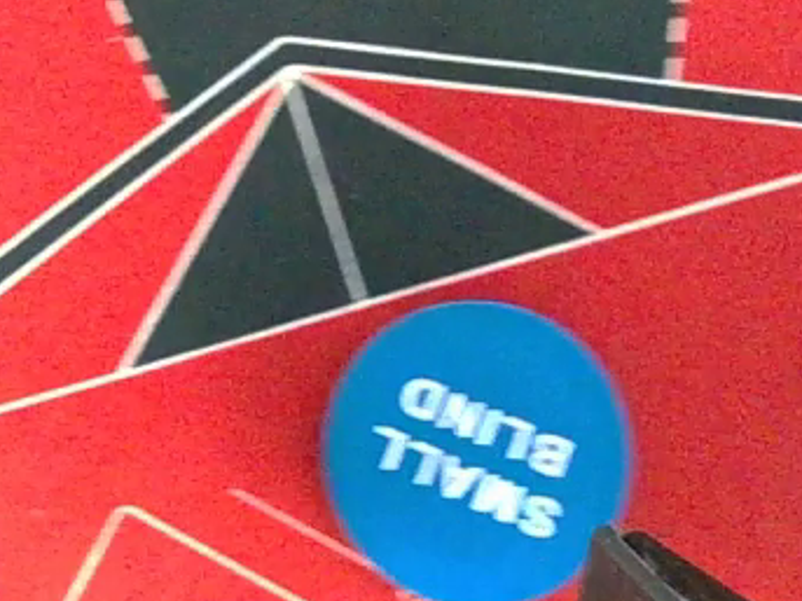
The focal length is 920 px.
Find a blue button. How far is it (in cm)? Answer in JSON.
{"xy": [478, 438], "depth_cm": 14.6}
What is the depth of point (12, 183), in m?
0.156
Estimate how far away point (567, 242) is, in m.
0.156
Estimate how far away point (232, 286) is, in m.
0.154
